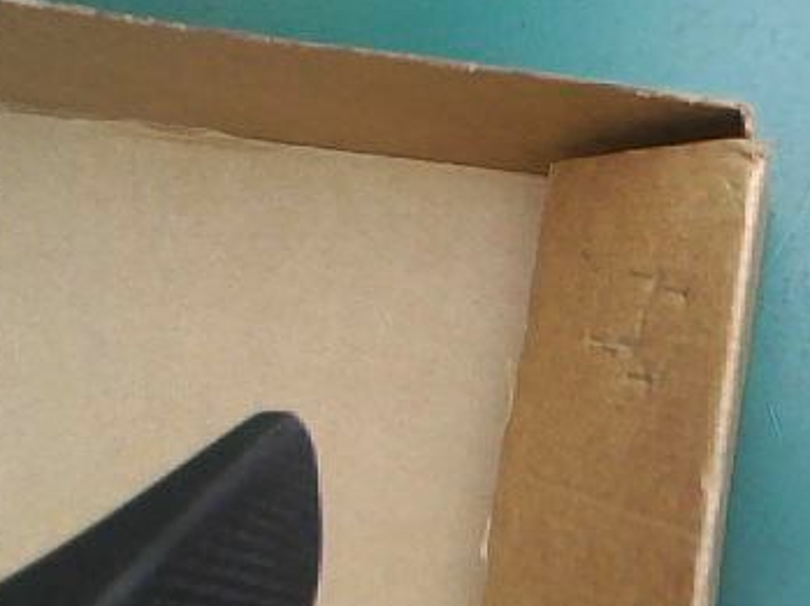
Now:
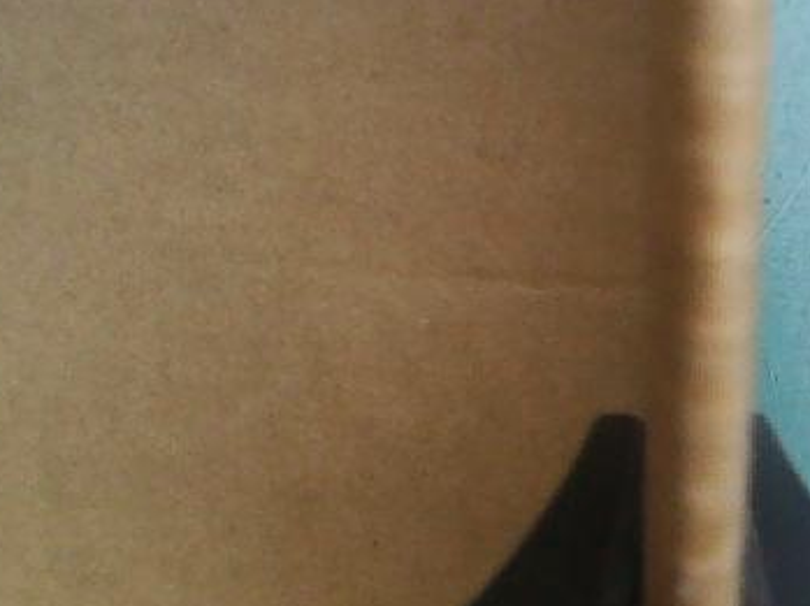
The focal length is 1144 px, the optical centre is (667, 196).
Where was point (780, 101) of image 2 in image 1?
[774, 141]
